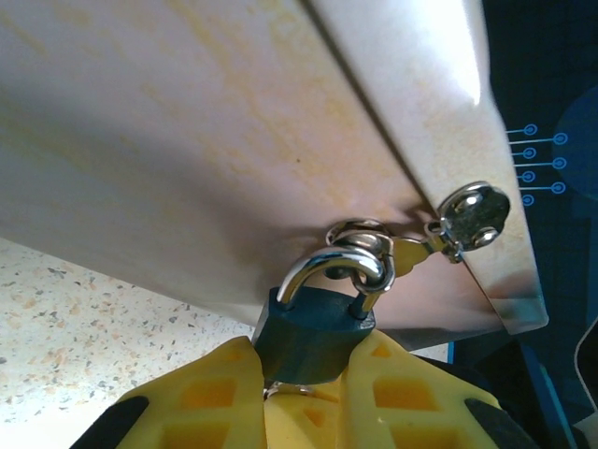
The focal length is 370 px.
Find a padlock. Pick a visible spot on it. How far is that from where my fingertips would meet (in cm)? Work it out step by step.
Where the fingertips would meet: pixel (303, 357), depth ~ 9.3 cm
Padlock: pixel (308, 332), depth ~ 7.6 cm
Forward = object depth - fingertip depth = 7.6 - 9.3 = -1.7 cm
Right of the fingertips ~ 0.1 cm
Down from the fingertips ~ -1.2 cm
Straight-line distance = sqrt(forward**2 + right**2 + down**2) = sqrt((-1.7)**2 + 0.1**2 + (-1.2)**2) = 2.1 cm
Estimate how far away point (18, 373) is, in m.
0.133
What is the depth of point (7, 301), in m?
0.130
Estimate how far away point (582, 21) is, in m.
0.529
